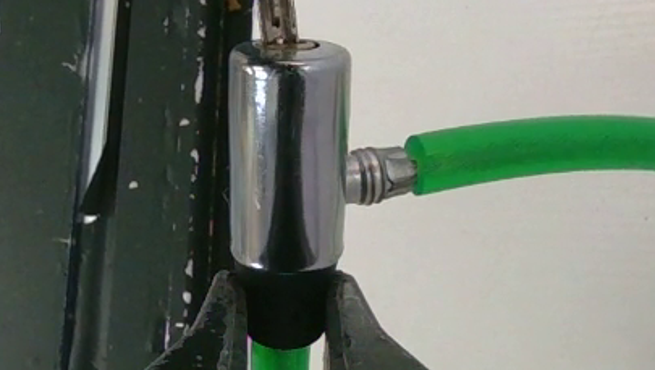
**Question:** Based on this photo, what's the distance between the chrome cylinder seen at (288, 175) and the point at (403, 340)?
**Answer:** Roughly 0.192 metres.

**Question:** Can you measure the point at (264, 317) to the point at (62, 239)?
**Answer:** 0.229 metres or so.

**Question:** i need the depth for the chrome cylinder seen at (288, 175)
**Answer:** About 0.120 metres.

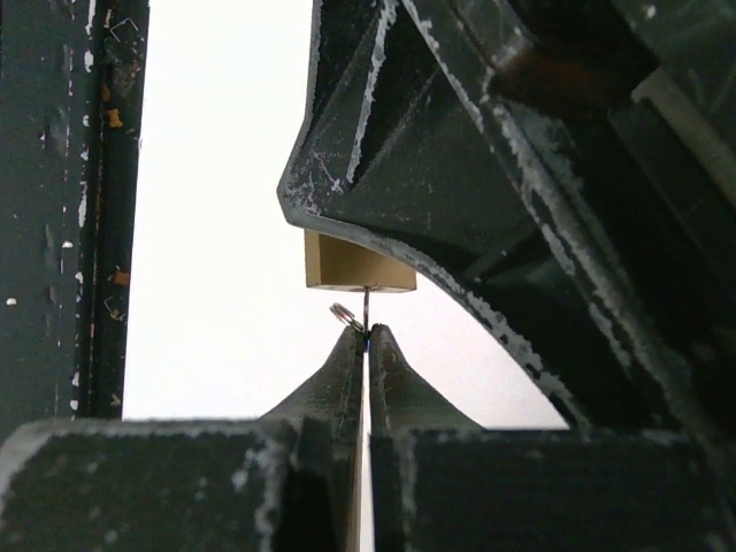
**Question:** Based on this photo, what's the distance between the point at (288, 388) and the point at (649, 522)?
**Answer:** Roughly 0.272 metres.

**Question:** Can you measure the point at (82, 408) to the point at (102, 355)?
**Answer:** 0.029 metres or so.

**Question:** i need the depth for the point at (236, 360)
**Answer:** About 0.281 metres.

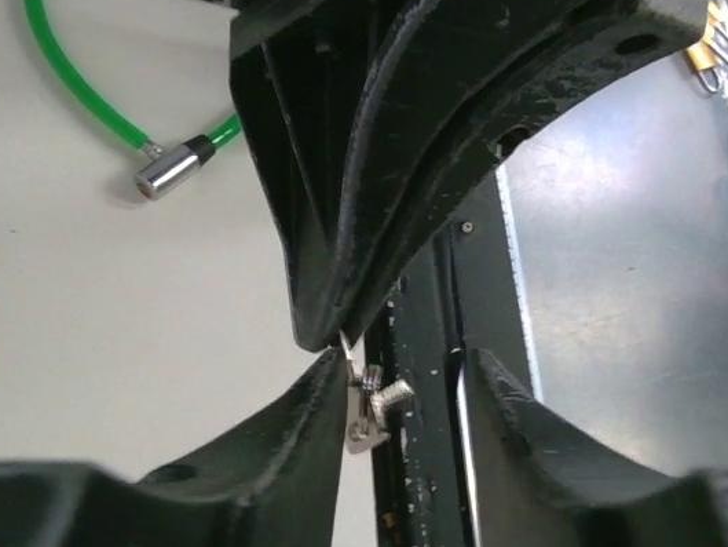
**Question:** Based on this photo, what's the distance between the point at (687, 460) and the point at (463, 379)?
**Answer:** Roughly 0.235 metres.

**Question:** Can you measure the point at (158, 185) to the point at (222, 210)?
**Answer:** 0.047 metres or so.

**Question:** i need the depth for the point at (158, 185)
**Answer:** About 0.404 metres.

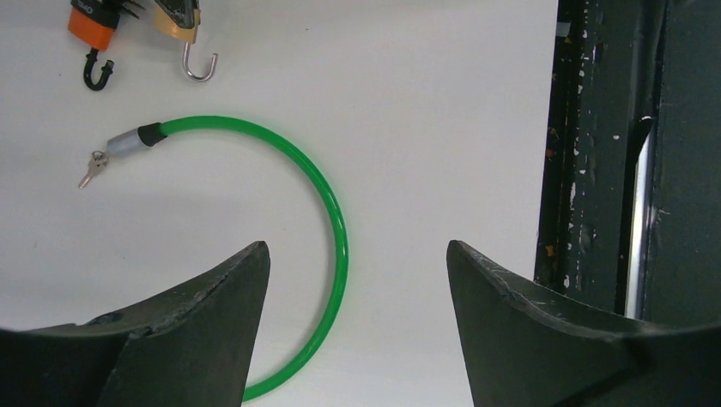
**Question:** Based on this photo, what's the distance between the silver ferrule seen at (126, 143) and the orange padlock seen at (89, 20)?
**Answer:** Roughly 0.129 metres.

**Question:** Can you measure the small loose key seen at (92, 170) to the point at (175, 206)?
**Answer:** 0.108 metres or so.

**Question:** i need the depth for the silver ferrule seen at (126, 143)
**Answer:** About 0.372 metres.

